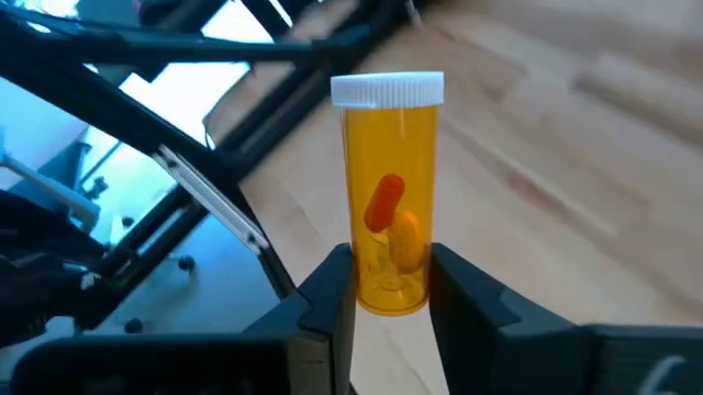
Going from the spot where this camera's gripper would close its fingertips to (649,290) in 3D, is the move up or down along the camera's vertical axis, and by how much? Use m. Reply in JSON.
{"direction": "down", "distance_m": 0.043}

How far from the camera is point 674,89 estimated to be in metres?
0.28

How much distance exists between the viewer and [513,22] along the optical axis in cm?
37.4

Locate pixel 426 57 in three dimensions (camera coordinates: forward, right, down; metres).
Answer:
(0.408, 0.080, -0.162)

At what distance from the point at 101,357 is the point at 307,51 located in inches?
16.30

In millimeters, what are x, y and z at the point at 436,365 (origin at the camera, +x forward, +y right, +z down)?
(273, 61, 129)

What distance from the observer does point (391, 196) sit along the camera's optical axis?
0.09 metres

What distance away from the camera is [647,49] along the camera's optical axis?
299 mm

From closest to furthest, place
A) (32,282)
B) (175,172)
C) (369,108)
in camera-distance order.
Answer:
(369,108)
(175,172)
(32,282)

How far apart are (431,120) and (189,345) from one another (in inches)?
2.70

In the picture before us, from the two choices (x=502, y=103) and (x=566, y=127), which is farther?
(x=502, y=103)

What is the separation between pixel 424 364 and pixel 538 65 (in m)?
0.29

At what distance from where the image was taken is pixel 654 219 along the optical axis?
0.25 meters

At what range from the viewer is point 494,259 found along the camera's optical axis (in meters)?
0.29

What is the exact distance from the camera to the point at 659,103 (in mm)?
278

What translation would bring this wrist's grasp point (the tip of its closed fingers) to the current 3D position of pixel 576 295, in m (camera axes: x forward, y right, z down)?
(0.142, 0.145, 0.051)

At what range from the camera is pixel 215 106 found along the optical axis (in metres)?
0.56

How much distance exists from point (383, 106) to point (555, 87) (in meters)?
0.31

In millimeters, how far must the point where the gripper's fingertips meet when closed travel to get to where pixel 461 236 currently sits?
212

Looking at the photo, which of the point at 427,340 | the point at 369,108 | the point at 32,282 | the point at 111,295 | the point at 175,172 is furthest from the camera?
the point at 111,295

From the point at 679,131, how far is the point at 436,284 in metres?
0.29

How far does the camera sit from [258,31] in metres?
0.60

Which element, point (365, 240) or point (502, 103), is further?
point (502, 103)

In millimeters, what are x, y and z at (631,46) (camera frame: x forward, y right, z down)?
(307, 239, -132)

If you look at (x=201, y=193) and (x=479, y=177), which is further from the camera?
(x=201, y=193)

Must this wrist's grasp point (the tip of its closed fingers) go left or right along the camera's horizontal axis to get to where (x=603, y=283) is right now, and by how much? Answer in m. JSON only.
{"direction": "right", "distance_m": 0.162}

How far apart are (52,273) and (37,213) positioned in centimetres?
108.4
